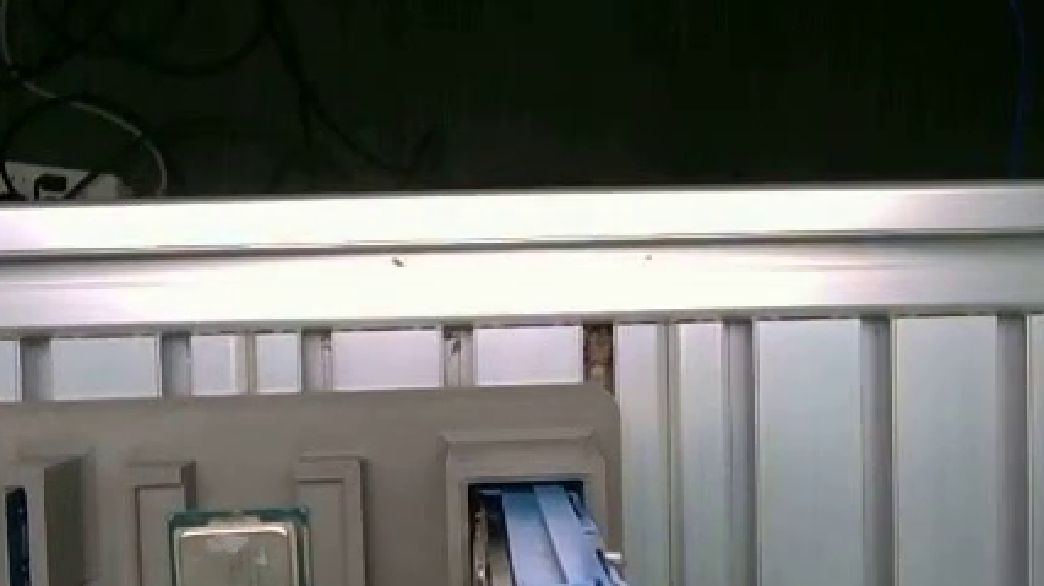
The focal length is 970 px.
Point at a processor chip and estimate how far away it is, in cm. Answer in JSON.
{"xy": [238, 562], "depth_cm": 25.5}
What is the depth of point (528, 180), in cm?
111.5
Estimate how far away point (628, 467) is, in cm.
27.7
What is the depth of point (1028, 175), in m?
1.135
